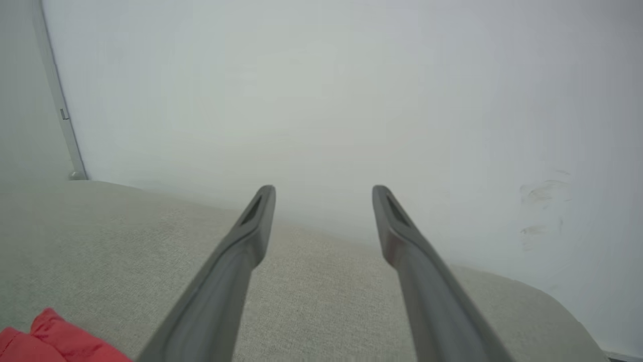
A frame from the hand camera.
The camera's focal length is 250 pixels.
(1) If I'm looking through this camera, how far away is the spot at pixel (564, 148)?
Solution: Roughly 18.8 inches
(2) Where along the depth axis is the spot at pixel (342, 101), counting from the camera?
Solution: Roughly 22.0 inches
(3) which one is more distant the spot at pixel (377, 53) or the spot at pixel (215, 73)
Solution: The spot at pixel (215, 73)
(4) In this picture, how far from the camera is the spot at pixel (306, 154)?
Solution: Roughly 24.6 inches
